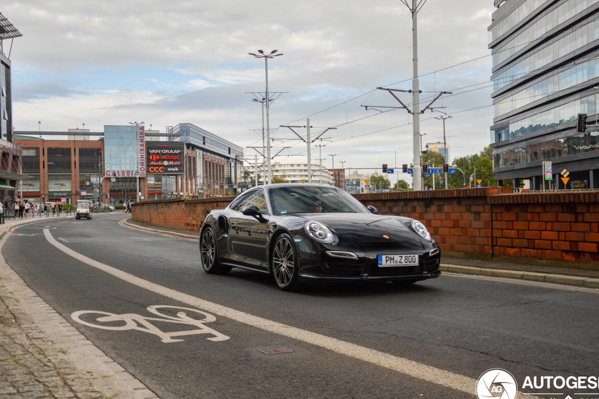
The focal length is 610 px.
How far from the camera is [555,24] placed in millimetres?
59411

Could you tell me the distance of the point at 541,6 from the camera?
204ft

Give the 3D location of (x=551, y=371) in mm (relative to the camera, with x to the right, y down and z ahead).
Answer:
(1594, 1090, 3855)

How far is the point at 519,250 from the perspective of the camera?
9736mm

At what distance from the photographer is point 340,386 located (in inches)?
145

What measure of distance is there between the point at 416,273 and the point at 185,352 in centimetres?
339

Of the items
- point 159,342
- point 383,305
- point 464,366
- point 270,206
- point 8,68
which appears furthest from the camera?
point 8,68

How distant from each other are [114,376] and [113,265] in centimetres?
751

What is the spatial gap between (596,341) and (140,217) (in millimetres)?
38736

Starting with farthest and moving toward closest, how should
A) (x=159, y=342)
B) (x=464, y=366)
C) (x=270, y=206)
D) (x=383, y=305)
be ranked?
(x=270, y=206) > (x=383, y=305) > (x=159, y=342) > (x=464, y=366)

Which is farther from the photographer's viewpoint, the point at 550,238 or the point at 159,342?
the point at 550,238

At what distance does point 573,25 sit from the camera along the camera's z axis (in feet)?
185

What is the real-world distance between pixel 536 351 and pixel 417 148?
21.8 meters

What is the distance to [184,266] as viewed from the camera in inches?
427

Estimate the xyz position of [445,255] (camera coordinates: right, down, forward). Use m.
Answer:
(2.68, 1.03, 11.21)

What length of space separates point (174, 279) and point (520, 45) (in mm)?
67365

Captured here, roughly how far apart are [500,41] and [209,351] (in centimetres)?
7686

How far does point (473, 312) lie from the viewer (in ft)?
19.6

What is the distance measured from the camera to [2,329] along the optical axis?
5.04 m

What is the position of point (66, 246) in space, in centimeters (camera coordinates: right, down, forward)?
(-643, 129, 1696)

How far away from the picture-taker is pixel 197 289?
7.89 metres

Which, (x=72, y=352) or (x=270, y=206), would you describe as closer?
(x=72, y=352)

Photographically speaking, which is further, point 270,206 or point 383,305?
point 270,206
